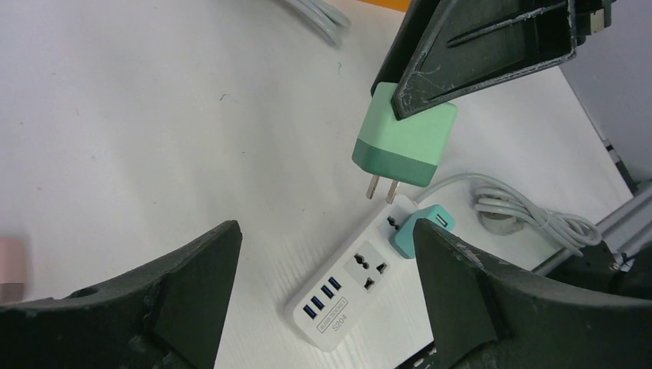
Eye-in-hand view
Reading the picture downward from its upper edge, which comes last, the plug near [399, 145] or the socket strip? the socket strip
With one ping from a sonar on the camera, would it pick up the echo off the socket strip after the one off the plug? yes
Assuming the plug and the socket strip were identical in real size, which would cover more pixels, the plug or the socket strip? the plug
